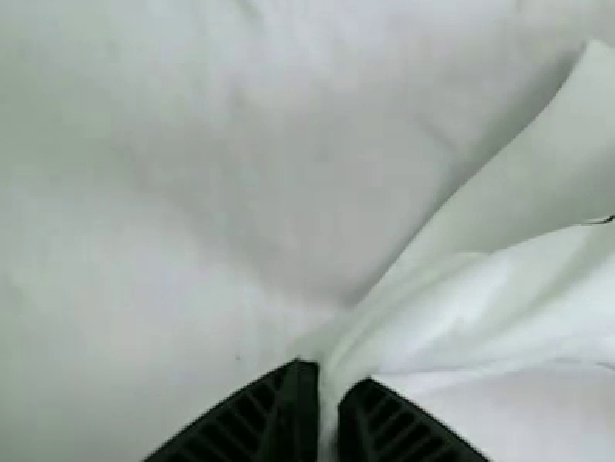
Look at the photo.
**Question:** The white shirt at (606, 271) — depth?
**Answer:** Around 153 mm.

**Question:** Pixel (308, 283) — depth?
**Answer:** Around 210 mm.

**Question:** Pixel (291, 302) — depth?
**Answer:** Around 212 mm.

